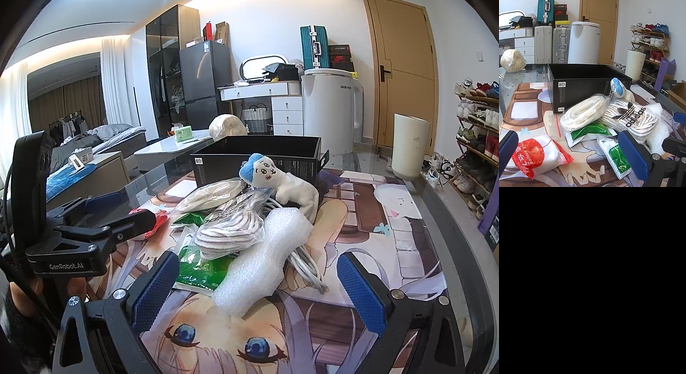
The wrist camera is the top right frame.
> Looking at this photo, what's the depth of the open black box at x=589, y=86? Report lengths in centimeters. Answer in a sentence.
The depth of the open black box at x=589, y=86 is 22.3 cm.
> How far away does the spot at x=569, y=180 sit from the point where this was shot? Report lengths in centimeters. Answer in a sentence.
The spot at x=569, y=180 lies at roughly 11.3 cm from the camera.
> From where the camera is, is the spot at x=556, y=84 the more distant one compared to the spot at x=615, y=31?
No.
